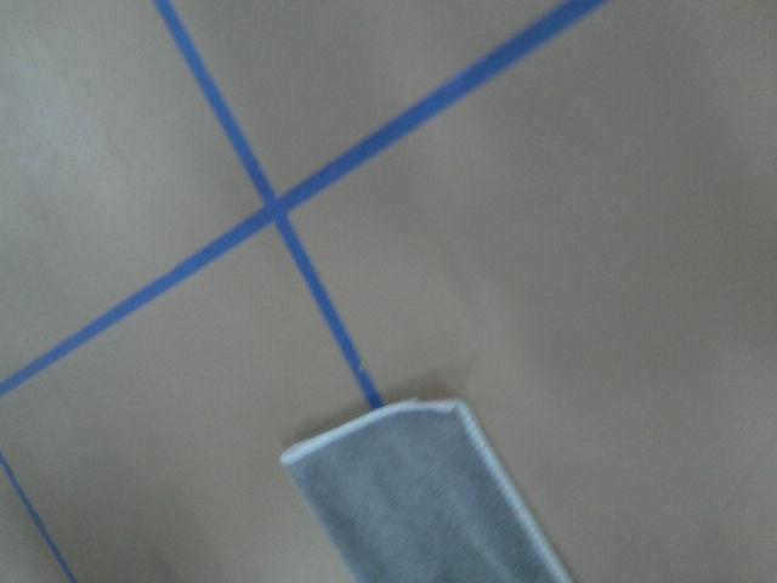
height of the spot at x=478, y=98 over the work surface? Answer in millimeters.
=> 0
